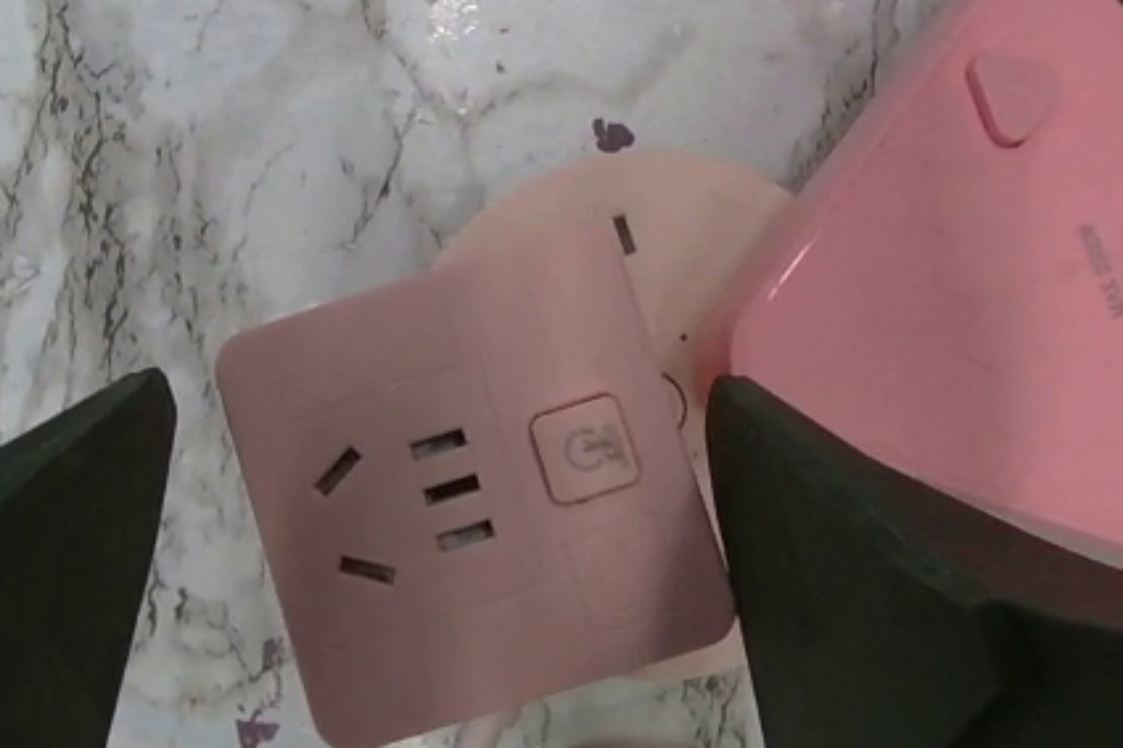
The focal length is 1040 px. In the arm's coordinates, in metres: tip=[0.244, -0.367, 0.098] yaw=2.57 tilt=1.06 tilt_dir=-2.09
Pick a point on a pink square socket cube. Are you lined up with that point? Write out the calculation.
Pink square socket cube: pixel (471, 508)
Where the gripper would land if lowered vertically: (437, 400)
Error right in the picture ≈ 0.006 m
Error up in the picture ≈ -0.015 m
Picture right, in the arm's axes = (cos(yaw), sin(yaw)) = (cos(2.57), sin(2.57)) = (-0.841, 0.541)
Picture up, in the arm's axes = (-sin(yaw), cos(yaw)) = (-0.541, -0.841)
Move = error right * picture right + error up * picture up = 0.006 * (-0.841, 0.541) + (-0.015) * (-0.541, -0.841) = (0.003, 0.016) m
Goal = tip + move = (0.244, -0.367) + (0.003, 0.016) = (0.247, -0.351) m
Length of the move = sqrt(0.003^2 + 0.016^2) = 0.016 m
Lined up (within 0.02 m)? 0.016 < 0.02, so yes
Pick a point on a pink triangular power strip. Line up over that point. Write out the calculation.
Pink triangular power strip: pixel (1084, 231)
Where the gripper would land if lowered vertically: (437, 400)
Error right in the picture ≈ 0.103 m
Error up in the picture ≈ 0.028 m
Picture right, in the arm's axes = (cos(yaw), sin(yaw)) = (cos(2.57), sin(2.57)) = (-0.841, 0.541)
Picture up, in the arm's axes = (-sin(yaw), cos(yaw)) = (-0.541, -0.841)
Move = error right * picture right + error up * picture up = 0.103 * (-0.841, 0.541) + 0.028 * (-0.541, -0.841) = (-0.102, 0.032) m
Goal = tip + move = (0.244, -0.367) + (-0.102, 0.032) = (0.142, -0.335) m
Length of the move = sqrt((-0.102)^2 + 0.032^2) = 0.107 m
Lined up before moving (within 0.02 m)? 0.107 >= 0.02, so no
